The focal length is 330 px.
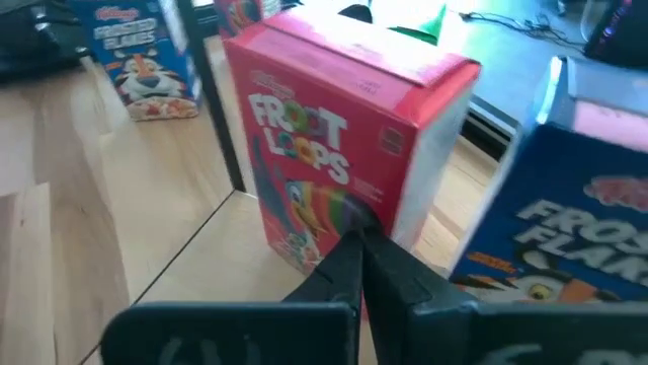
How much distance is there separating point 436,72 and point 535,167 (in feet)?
0.120

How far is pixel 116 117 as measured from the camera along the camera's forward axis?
360 mm

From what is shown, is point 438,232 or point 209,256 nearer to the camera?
point 209,256

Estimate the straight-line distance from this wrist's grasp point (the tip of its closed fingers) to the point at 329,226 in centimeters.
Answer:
2.6

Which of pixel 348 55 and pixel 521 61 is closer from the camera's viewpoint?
pixel 348 55

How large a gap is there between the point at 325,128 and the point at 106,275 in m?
0.220

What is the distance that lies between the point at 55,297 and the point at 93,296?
0.083ft

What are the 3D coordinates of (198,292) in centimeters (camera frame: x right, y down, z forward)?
(-7.1, 5.8, 17.7)

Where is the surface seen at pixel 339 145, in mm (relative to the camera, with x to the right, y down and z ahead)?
(3, -12, 101)

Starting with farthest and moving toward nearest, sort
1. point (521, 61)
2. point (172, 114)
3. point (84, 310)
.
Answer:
1. point (521, 61)
2. point (172, 114)
3. point (84, 310)

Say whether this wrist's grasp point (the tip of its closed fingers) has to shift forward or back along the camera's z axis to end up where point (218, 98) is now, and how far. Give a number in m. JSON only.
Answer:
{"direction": "forward", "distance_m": 0.066}

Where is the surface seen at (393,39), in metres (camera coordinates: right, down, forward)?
(0.020, -0.046, 0.104)

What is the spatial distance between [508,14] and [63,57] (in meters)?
3.247

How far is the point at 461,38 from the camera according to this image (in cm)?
247.9

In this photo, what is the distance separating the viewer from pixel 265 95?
0.111 metres

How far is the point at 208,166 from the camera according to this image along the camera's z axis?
308mm

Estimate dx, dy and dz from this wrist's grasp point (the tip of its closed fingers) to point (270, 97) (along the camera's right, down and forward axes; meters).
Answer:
(-0.030, -0.047, 0.001)

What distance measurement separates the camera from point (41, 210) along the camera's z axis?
271 millimetres

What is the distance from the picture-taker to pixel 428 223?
264 mm

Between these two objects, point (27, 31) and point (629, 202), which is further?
point (27, 31)

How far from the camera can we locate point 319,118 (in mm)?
100

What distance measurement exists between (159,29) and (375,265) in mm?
308

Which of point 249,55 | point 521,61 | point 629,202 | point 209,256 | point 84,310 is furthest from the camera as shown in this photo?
point 521,61

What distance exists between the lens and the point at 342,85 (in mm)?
89

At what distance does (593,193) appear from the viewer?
8.3cm

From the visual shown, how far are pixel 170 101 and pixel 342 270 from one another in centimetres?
33.5

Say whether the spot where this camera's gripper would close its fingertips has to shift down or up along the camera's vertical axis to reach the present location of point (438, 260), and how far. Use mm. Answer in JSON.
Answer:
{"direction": "down", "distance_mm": 37}
